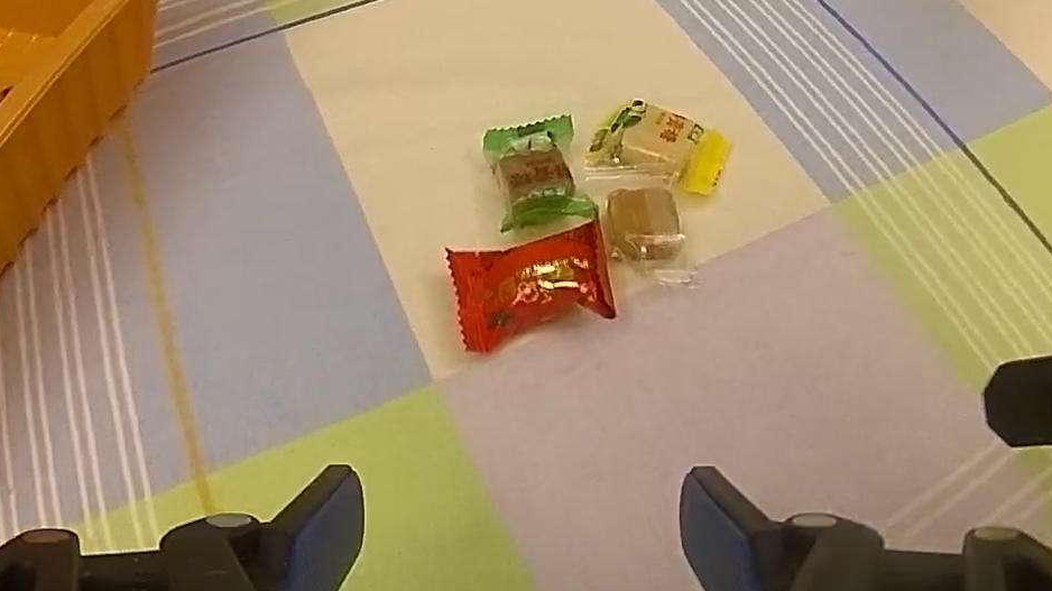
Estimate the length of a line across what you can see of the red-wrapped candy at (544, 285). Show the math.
Actual size ~ 4.3 cm
Endpoints: (457, 303), (608, 273)
Size in the image = sqrt((608 - 457)**2 + (303 - 273)**2) = 154 px
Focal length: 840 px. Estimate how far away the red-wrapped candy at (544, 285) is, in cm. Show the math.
Depth = focal length * actual size / size in the image = 840 * 4.3 / 154 = 23.5 cm
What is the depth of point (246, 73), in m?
0.302
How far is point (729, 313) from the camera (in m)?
0.246
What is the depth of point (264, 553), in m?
0.097
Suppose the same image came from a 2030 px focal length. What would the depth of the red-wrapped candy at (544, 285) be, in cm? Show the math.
Depth = focal length * actual size / size in the image = 2030 * 4.3 / 154 = 56.7 cm
